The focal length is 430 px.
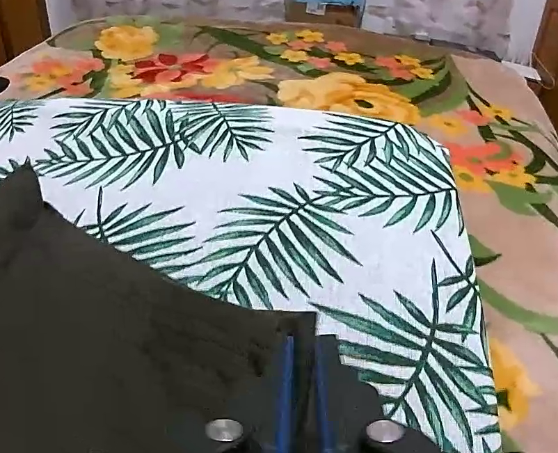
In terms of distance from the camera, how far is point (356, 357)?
188 millimetres

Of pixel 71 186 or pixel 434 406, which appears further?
pixel 71 186

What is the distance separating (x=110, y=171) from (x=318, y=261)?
0.494 feet

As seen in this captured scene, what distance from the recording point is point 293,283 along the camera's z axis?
0.714 ft

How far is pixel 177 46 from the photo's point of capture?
110.6 cm

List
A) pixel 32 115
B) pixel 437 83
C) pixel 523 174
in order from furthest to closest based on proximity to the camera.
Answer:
pixel 437 83 > pixel 523 174 > pixel 32 115

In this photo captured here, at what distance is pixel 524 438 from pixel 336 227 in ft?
1.19

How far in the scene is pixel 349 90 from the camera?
3.078 feet

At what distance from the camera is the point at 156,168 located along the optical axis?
0.28 metres

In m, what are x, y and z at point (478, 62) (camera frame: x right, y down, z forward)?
(0.597, -0.504, 1.164)

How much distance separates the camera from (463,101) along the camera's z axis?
0.94 meters

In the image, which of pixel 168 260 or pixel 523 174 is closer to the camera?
pixel 168 260

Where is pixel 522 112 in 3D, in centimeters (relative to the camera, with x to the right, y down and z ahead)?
(60.5, -29.2, 95.1)

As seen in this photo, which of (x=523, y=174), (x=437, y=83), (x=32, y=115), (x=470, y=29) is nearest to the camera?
(x=32, y=115)

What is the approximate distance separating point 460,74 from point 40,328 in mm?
1171

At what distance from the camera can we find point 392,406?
0.559ft

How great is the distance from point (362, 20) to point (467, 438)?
75.16 inches

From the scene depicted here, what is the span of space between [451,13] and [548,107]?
584 millimetres

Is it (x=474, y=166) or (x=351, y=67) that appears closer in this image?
(x=474, y=166)

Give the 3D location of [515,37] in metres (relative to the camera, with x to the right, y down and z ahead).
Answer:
(1.062, -0.873, 1.651)

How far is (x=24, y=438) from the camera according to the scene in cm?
13.5

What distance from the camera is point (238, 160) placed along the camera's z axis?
0.941ft

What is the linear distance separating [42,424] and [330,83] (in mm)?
934
